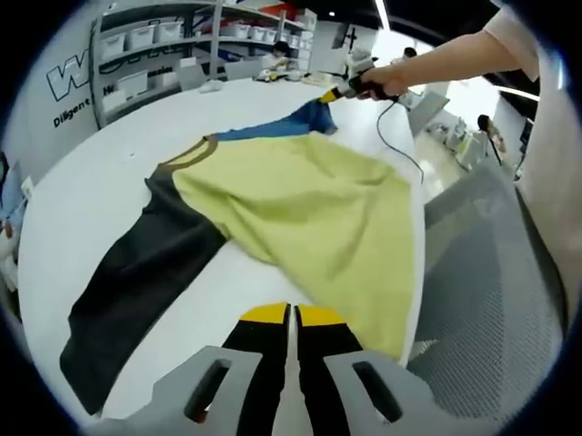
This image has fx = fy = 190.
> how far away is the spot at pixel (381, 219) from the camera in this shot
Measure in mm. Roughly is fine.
About 261 mm
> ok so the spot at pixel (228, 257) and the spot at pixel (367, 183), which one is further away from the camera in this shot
The spot at pixel (367, 183)
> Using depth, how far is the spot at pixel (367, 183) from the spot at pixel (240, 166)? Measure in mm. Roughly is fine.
About 215 mm
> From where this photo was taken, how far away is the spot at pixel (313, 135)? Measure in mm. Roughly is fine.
About 386 mm
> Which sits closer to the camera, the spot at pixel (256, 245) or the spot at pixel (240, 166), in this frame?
The spot at pixel (256, 245)
